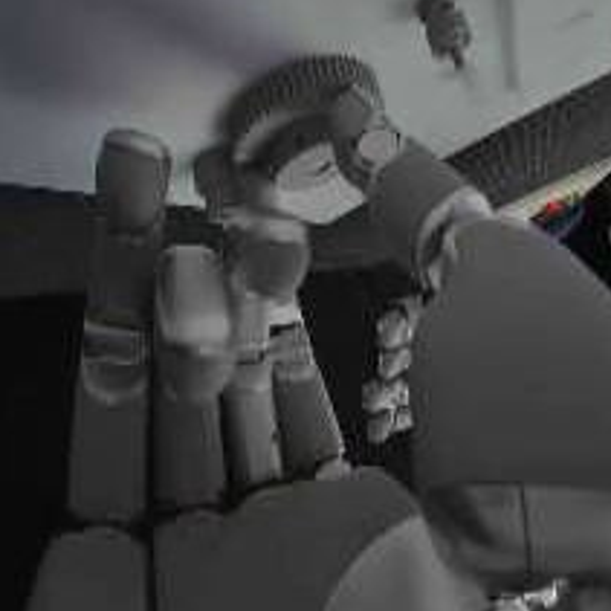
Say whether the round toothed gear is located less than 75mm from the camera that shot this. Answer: no
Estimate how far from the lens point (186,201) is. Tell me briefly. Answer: About 184mm from the camera.
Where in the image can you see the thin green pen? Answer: No thin green pen in view, so I can't say.
